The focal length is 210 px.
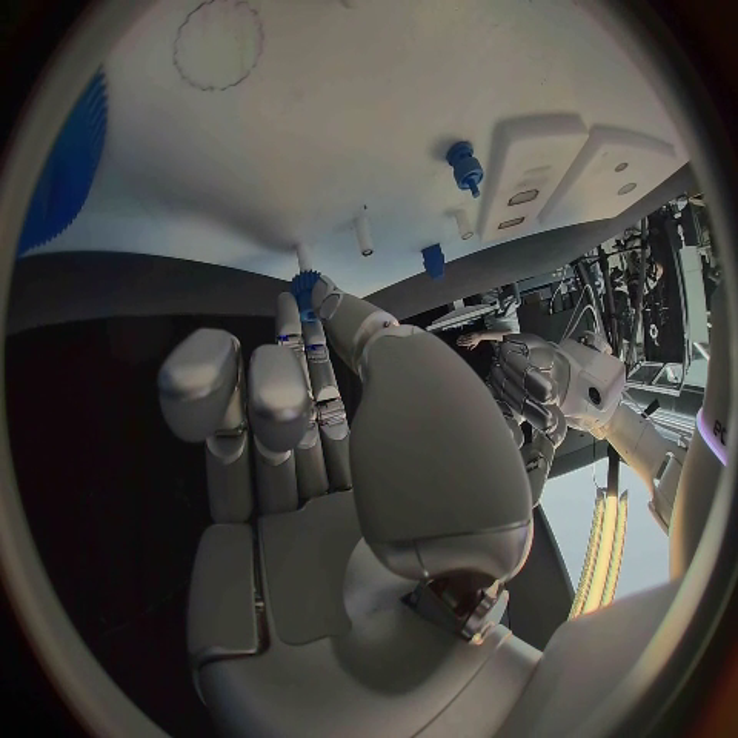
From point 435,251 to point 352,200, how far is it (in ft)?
0.340

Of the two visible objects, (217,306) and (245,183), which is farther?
(217,306)

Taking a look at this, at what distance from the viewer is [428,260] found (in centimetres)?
17.5

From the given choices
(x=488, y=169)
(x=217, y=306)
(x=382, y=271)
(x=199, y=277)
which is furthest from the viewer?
(x=382, y=271)

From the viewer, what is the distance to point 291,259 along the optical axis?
0.133 m

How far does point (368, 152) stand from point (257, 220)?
2.33 inches

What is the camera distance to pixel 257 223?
0.289 feet

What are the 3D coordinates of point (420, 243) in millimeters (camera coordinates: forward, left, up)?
(168, -50, 89)

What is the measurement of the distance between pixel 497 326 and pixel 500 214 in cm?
153.1

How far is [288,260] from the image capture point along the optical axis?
13.4 centimetres

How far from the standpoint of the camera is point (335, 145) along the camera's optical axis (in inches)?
2.47

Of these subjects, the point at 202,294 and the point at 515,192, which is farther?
the point at 202,294

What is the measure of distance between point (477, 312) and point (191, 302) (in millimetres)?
1536

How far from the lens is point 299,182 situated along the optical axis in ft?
0.245

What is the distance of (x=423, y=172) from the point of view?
87 millimetres

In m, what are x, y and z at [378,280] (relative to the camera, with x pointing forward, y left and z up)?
(0.232, -0.018, 0.081)

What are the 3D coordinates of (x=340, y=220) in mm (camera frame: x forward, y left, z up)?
(111, 14, 70)

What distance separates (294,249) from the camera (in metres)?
0.124

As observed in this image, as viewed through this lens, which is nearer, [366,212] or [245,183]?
[245,183]

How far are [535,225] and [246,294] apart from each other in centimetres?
28.1

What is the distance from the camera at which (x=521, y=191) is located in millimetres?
92

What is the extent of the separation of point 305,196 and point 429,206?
0.267 feet

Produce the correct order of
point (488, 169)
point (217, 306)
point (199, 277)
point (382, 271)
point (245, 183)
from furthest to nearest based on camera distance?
point (382, 271) > point (217, 306) > point (199, 277) > point (488, 169) > point (245, 183)
